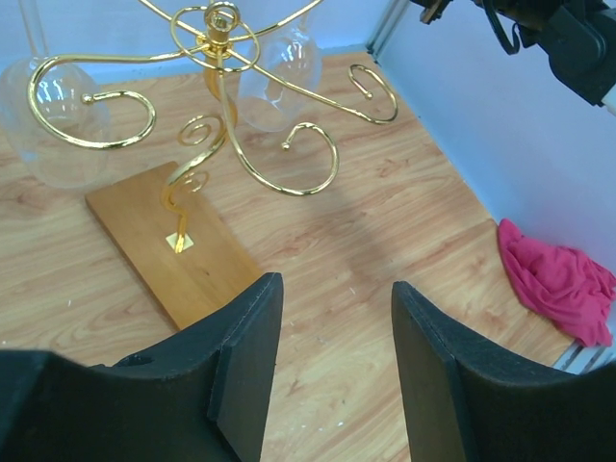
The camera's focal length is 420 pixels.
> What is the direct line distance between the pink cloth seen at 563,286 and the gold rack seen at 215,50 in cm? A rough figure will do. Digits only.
67
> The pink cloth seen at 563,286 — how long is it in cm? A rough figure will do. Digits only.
22
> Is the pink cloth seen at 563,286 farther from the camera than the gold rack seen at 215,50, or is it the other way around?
pink cloth
